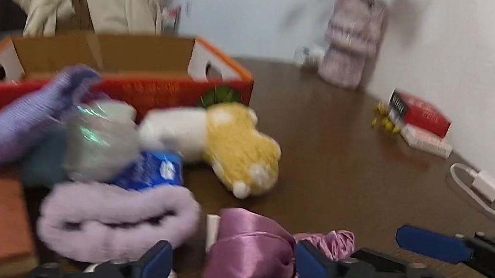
| the yellow plush located at [244, 157] depth value | 259 millimeters |
| the cardboard box located at [148, 81] depth value | 296 millimeters |
| the pink satin cloth located at [249, 266] depth value | 153 millimeters |
